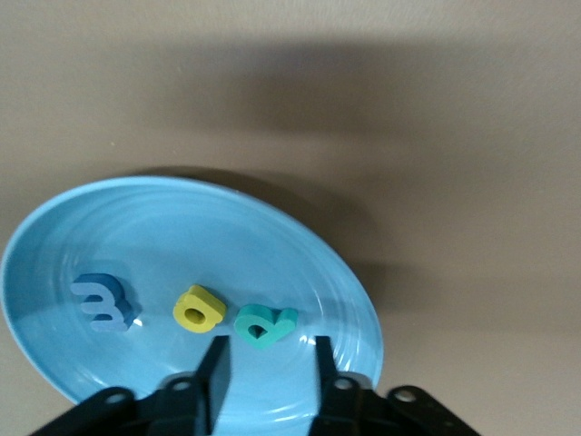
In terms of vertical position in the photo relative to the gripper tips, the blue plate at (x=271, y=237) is further up.
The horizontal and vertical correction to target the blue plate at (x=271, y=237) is 0.000 metres to the right and 0.055 metres up.
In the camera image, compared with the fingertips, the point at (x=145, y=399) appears lower.
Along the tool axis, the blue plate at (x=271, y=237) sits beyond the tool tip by 0.006 metres.
